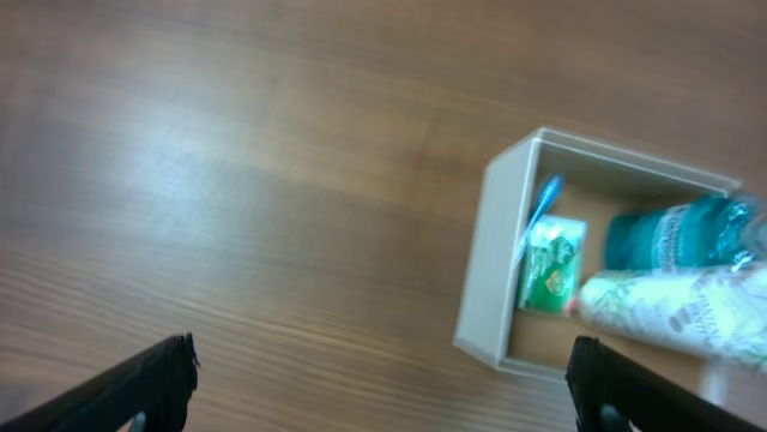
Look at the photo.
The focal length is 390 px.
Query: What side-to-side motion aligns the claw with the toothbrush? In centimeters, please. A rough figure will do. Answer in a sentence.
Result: I need to move sideways to line up with the toothbrush, and the move is 18 cm right.
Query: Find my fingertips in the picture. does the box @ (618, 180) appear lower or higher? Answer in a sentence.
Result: In the picture, the box @ (618, 180) appears higher than the fingertips.
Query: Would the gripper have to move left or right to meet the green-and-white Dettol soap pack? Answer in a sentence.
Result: Relative to the end effector, the green-and-white Dettol soap pack falls on the right.
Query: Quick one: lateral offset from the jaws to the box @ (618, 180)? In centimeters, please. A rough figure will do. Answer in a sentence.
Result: The side-to-side move that centers the gripper on the box @ (618, 180) is 23 cm right.
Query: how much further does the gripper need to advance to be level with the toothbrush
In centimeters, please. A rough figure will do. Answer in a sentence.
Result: Projected onto the approach axis, the distance from the fingertips to the toothbrush comes to 31 cm.
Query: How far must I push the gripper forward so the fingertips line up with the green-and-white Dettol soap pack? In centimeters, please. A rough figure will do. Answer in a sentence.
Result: Depth-wise, along the approach, the green-and-white Dettol soap pack lies in front of the fingers by 25 cm.
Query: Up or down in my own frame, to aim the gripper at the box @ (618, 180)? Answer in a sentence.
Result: To aim directly at the box @ (618, 180), the end effector must shift, in its own frame, down.
